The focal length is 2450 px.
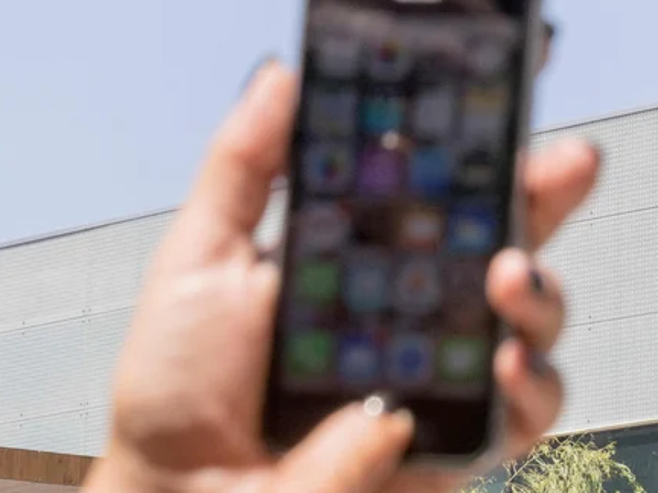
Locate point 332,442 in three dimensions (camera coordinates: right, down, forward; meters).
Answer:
(0.00, 0.20, 2.51)

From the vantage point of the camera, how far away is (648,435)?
31.3 metres

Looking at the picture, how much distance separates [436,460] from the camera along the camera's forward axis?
2.60 meters

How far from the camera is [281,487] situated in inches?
99.9

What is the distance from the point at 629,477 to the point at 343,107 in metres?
25.0

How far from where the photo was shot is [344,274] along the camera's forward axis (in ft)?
8.69

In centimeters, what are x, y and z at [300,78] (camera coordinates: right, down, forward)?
(-3, -18, 269)

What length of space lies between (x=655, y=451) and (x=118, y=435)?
94.8 ft

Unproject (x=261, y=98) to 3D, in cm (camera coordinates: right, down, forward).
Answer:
(-7, -16, 271)

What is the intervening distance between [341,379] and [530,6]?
477mm

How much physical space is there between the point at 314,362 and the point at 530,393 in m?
0.24

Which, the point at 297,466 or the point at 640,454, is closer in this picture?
the point at 297,466

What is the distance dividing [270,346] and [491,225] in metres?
0.27

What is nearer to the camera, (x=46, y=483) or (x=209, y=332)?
(x=209, y=332)

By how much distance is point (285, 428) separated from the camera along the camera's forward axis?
2633mm

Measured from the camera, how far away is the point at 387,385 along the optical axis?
2.59 metres

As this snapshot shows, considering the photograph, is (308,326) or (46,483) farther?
(46,483)

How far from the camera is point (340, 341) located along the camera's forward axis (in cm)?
262

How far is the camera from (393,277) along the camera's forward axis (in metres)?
2.65

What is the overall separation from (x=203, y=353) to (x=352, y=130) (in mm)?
296

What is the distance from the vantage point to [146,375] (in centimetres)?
266
